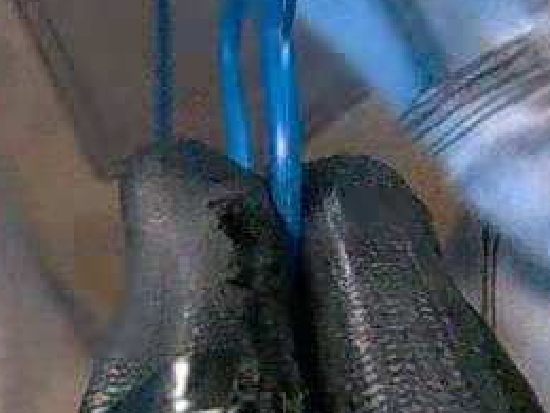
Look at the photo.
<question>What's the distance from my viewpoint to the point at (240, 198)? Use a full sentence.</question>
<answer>Relative to the camera, the point at (240, 198) sits at a depth of 0.076 meters.</answer>
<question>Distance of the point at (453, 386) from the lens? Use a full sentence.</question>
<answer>The distance between the lens and the point at (453, 386) is 0.064 meters.</answer>
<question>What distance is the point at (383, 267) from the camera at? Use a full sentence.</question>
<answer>By my estimate, the point at (383, 267) is 0.071 meters from the camera.</answer>
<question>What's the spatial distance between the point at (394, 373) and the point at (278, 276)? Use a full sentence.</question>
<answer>A string stretched from the point at (394, 373) to the point at (278, 276) would measure 0.013 meters.</answer>
